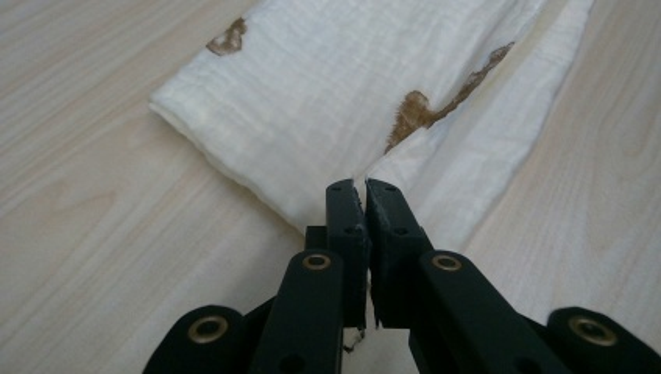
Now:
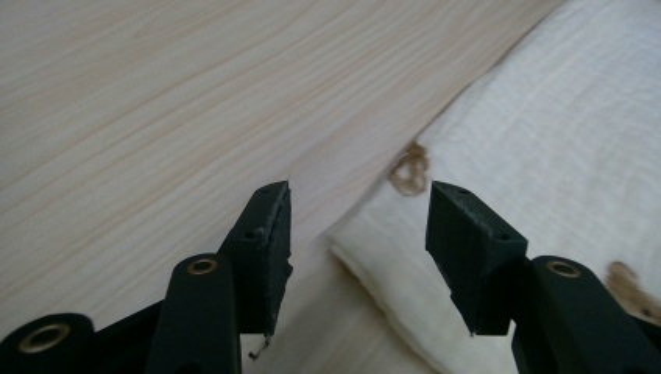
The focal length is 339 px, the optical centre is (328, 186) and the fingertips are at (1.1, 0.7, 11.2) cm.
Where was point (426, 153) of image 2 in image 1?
[244, 21]
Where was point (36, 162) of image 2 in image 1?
out of view
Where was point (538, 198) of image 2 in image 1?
[351, 51]
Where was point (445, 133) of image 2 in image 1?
[265, 5]
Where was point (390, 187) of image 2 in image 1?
[207, 52]
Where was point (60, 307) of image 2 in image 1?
out of view
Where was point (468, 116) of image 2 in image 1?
out of view
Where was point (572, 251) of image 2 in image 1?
[376, 88]
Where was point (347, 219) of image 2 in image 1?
[164, 81]
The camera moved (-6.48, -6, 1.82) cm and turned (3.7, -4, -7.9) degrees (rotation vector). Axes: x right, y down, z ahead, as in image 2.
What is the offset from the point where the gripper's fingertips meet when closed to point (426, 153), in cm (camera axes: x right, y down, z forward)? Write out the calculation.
In image 1: (244, 21)
Lens distortion: small
Without the rotation = (244, 21) rotated by (-3.7, 4, 7.9) degrees = (292, 41)
Shift in x = 292 - 426 = -134 px
Pixels from centre = 292 - 328 = -36 px
Depth = (focal length × move right - pixels from centre × move ahead) / shift = (339 × (-6.48) - (-36) × 1.82) / (-134) = (-2196.72 - (-65.52)) / (-134) = -2131.2 / (-134) = 15.9 cm
Right of the camera = (x - centre x) × depth / focal length = (426 - 328) × 15.9 / 339 = 4.6 cm
Down from the camera = (y - centre y) × depth / focal length = (153 - 186) × 15.9 / 339 = -1.5 cm
From the fingertips = (right, down, depth) - fingertips = (4.6, -1.5, 15.9) - (1.1, 0.7, 11.2) = (3.5, -2.2, 4.7) cm
Between the fingers? no
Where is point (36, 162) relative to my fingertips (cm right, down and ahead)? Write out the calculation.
In image 1: out of view, so can't triangulate
Depth ≈ 15.5 cm
Right of the camera = (x - centre x) × depth / focal length = (36 - 328) × 15.5 / 339 = -13.4 cm
Down from the camera = (y - centre y) × depth / focal length = (162 - 186) × 15.5 / 339 = -1.1 cm
From the fingertips = (right, down, depth) - fingertips = (-13.4, -1.1, 15.5) - (1.1, 0.7, 11.2) = (-14.5, -1.8, 4.3) cm
Between the fingers? no
